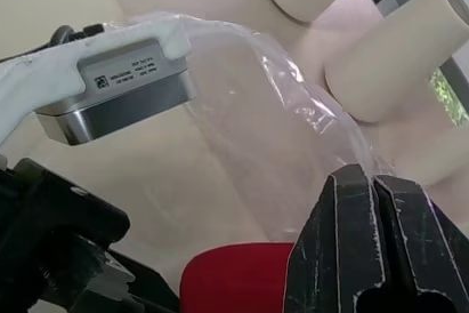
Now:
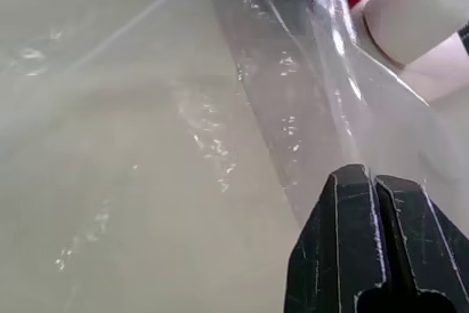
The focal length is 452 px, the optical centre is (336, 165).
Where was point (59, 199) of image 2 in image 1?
hidden
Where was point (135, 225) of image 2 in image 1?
hidden
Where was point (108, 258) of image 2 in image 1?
hidden
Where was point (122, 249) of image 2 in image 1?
hidden
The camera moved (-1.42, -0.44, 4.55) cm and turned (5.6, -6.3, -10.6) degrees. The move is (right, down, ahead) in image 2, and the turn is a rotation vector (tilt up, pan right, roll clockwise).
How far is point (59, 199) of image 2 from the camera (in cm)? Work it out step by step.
In image 1: hidden, so can't triangulate
Depth by eye ≈ 16.4 cm
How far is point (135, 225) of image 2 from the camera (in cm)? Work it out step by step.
In image 1: hidden, so can't triangulate
Depth by eye ≈ 17.9 cm
